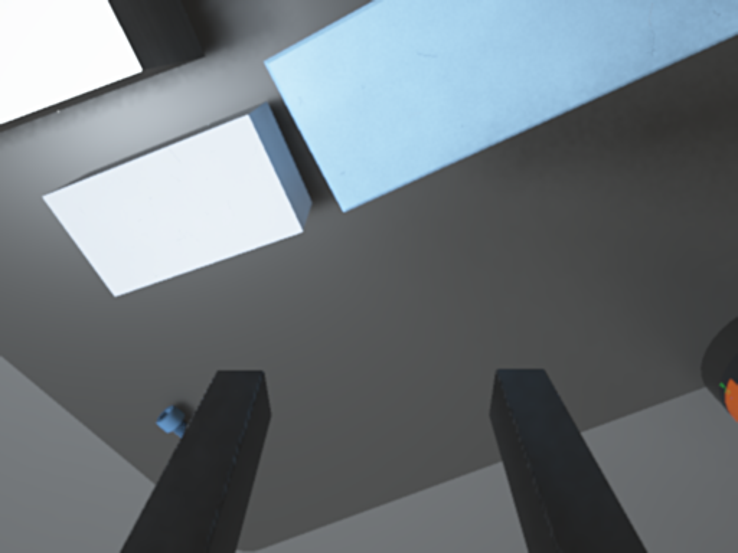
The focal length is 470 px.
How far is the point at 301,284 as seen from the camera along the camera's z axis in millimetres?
220

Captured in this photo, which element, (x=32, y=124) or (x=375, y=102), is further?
(x=32, y=124)

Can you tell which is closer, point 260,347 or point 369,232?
point 369,232

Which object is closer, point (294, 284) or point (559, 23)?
point (559, 23)

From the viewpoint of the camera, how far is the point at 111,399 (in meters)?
0.256

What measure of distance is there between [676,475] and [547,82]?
0.271 metres

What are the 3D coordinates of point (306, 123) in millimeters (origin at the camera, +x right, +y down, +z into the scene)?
(-19, -47, 141)

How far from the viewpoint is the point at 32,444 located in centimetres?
27.4

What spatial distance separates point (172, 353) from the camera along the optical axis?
0.240 metres

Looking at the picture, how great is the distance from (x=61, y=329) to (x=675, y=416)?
0.332m

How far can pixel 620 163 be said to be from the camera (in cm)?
19.2

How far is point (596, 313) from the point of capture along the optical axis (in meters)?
0.228

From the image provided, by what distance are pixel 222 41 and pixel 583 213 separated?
6.37 inches

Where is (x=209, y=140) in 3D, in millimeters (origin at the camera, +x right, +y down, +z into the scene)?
(-54, -46, 158)

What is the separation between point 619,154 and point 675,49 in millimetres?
63

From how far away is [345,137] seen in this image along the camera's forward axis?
144 millimetres

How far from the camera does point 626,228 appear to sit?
206 mm
